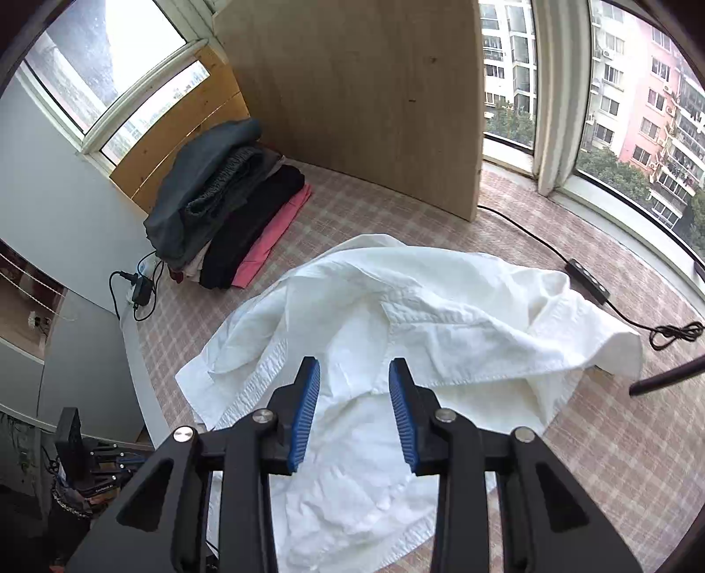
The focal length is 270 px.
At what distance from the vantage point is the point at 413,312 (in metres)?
0.235

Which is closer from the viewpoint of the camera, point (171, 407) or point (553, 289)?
point (553, 289)

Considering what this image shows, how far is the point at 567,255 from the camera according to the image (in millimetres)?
253

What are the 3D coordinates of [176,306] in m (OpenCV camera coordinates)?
(-0.349, 0.025, 0.453)

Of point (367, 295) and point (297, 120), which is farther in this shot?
point (297, 120)

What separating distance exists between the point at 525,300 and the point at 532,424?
0.127 metres

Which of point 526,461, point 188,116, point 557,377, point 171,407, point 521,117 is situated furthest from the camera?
point 188,116

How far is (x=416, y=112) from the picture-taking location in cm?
25.3

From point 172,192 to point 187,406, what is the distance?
0.331 metres

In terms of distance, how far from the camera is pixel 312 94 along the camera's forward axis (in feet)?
1.079

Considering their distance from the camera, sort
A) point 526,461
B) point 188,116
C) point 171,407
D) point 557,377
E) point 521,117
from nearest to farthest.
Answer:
point 526,461
point 557,377
point 521,117
point 171,407
point 188,116

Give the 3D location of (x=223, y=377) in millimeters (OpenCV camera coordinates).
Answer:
(-178, 114, 329)

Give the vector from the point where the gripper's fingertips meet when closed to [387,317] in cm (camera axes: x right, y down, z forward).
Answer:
(3.1, -1.5, 12.0)

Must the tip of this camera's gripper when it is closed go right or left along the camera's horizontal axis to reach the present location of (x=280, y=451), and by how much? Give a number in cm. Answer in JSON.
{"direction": "left", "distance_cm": 2.0}

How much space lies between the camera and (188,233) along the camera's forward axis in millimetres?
325

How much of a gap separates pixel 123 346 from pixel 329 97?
70.2 centimetres

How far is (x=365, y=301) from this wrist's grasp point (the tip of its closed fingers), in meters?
0.129

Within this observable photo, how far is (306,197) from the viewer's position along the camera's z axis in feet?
1.449

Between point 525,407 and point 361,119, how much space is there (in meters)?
0.397

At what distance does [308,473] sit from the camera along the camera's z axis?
24.9 cm

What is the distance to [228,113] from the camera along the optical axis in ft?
1.676

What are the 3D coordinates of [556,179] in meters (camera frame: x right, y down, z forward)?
(0.296, -0.165, 0.285)

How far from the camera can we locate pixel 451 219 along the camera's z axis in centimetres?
33.1

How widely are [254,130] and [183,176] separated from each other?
13.2 centimetres

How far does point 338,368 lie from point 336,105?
347 millimetres

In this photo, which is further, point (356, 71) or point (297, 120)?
point (297, 120)

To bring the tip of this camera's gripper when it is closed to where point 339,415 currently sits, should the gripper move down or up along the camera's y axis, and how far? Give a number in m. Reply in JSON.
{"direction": "down", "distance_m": 0.088}
